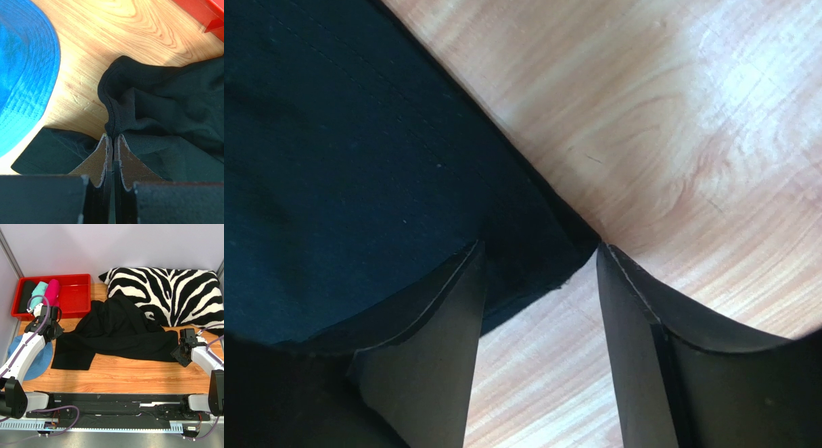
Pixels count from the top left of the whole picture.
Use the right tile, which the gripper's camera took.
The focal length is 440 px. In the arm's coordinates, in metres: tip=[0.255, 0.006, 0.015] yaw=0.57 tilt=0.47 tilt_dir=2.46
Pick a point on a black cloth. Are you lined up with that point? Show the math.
Black cloth: at (272, 144)
Going straight down, the gripper lands at: (544, 249)
Offset right in the image ≈ -0.094 m
Offset up in the image ≈ 0.034 m
Image right, in the arm's axes = (cos(yaw), sin(yaw)) = (cos(0.57), sin(0.57)) = (0.842, 0.540)
Image up, in the arm's axes = (-sin(yaw), cos(yaw)) = (-0.540, 0.842)
Move = offset right * image right + offset up * image up = -0.094 * (0.842, 0.540) + 0.034 * (-0.540, 0.842) = (-0.098, -0.022) m
Goal = tip + move = (0.255, 0.006) + (-0.098, -0.022) = (0.157, -0.016) m
Distance to move = sqrt((-0.098)^2 + (-0.022)^2) = 0.100 m
Lined up (within 0.02 m)? 0.100 >= 0.02, so no
